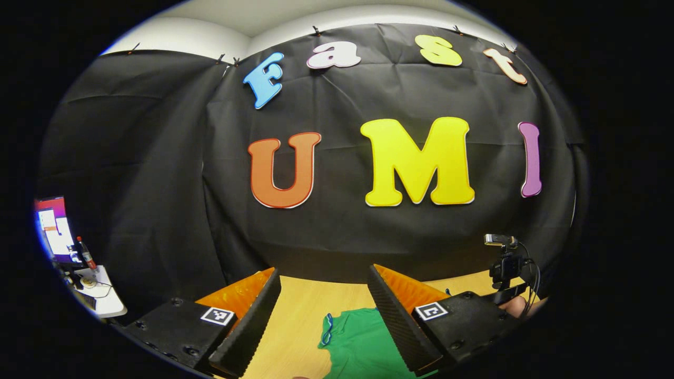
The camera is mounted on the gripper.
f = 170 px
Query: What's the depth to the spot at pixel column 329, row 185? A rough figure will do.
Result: 0.46 m
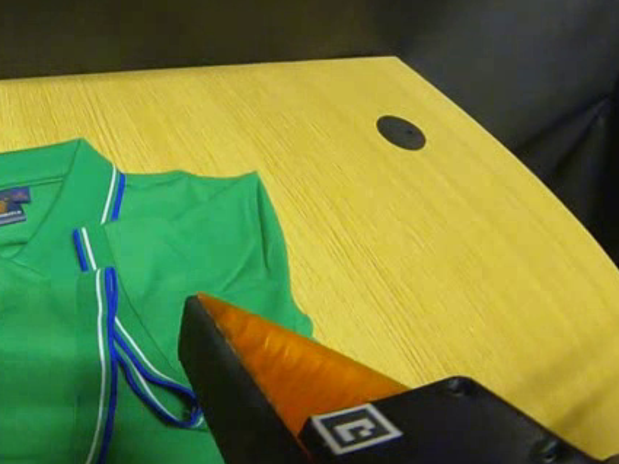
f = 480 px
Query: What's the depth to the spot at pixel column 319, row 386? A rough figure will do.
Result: 0.11 m
